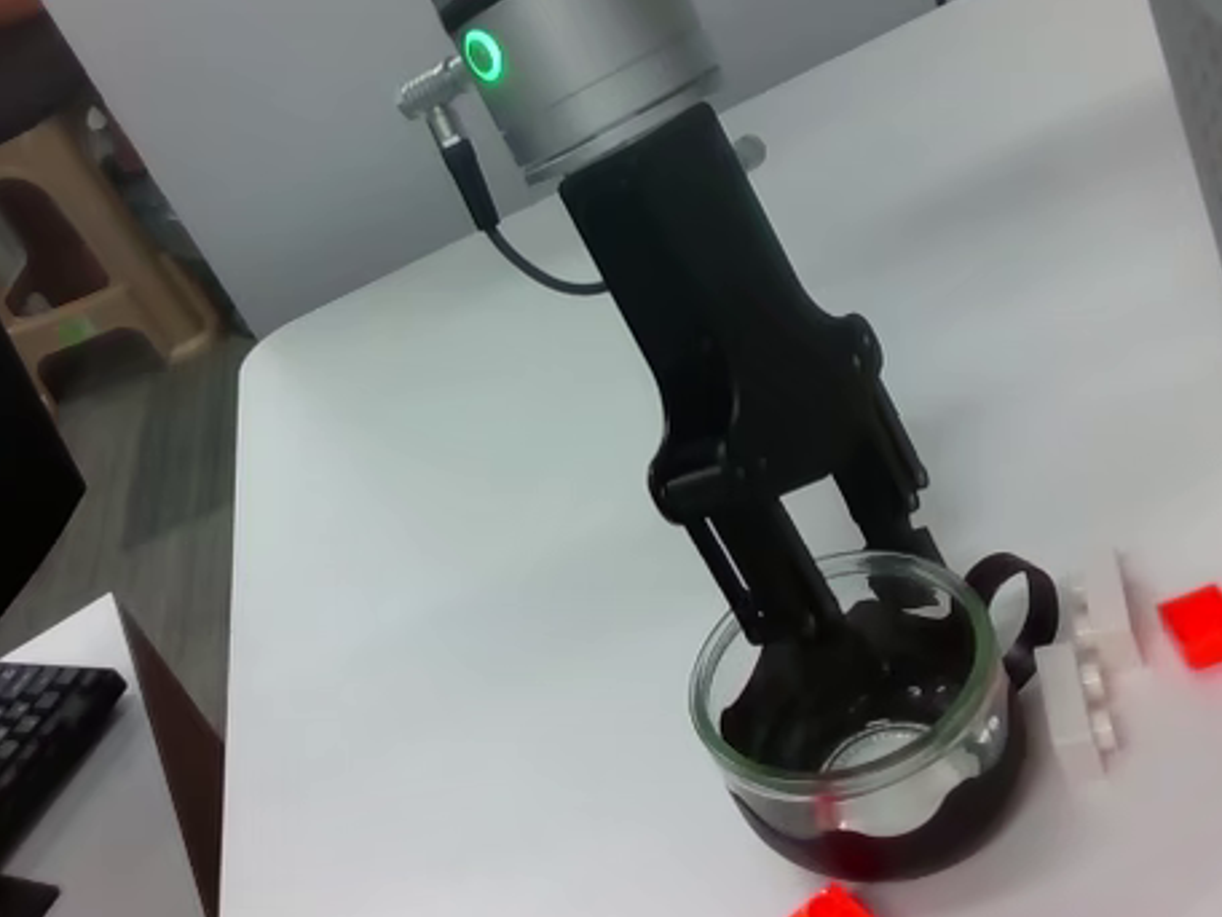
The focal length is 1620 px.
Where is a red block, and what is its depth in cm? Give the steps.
Pixel: (1204, 626)
Opposite edges: (1192, 592), (1219, 663)
Size in the image = sqrt((1219 - 1192)**2 + (663 - 592)**2) = 76 px
Actual size ~ 1.8 cm
Distance = focal length * actual size / size in the image = 1620 * 1.8 / 76 = 38.4 cm
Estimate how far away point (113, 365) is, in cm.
263.8
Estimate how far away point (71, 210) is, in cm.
239.2
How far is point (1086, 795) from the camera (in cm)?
38.6
